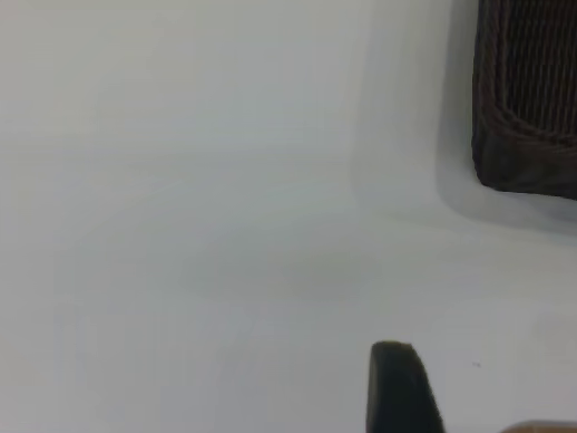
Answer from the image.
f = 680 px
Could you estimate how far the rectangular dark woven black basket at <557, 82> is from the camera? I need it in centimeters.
56.9 centimeters.
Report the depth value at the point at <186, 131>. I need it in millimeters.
564 millimeters.
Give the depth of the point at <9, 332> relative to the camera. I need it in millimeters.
485 millimeters.
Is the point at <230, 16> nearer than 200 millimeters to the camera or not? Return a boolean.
False
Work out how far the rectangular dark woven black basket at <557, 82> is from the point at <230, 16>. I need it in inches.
11.2 inches.
